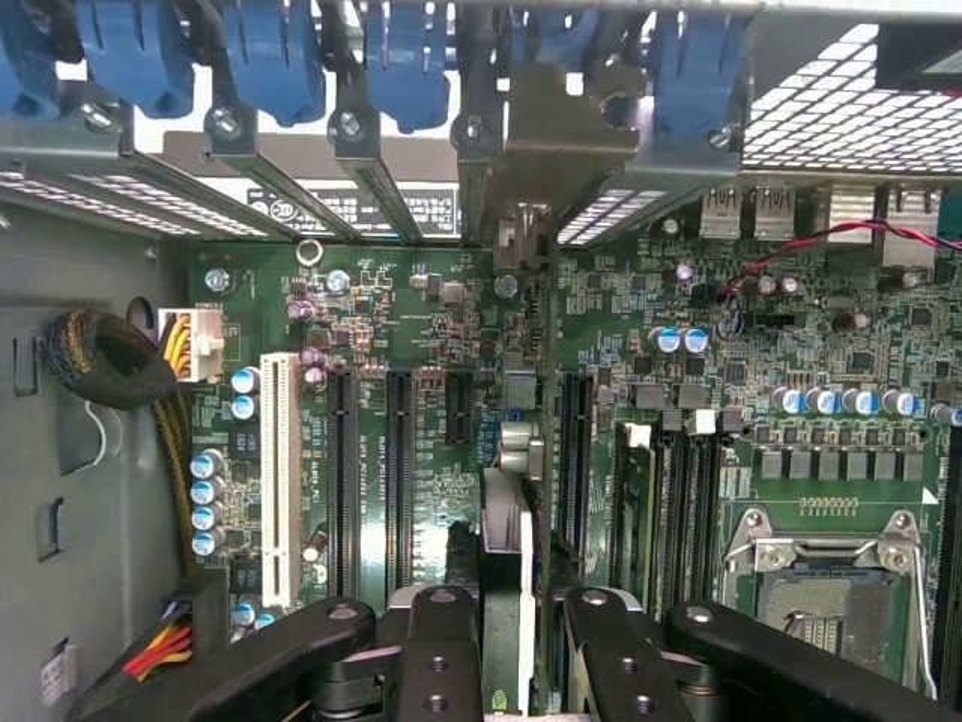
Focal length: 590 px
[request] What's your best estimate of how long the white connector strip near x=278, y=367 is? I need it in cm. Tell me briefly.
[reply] Judging from the image, the white connector strip near x=278, y=367 is about 9 cm long.
